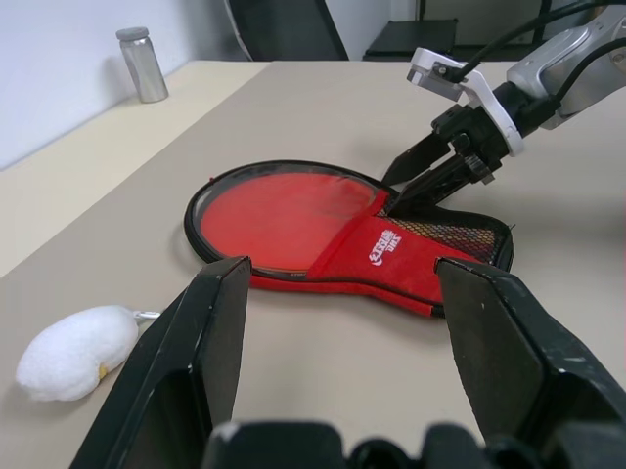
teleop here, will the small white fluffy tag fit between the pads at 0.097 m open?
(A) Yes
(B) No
(A)

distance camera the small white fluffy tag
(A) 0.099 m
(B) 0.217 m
(B)

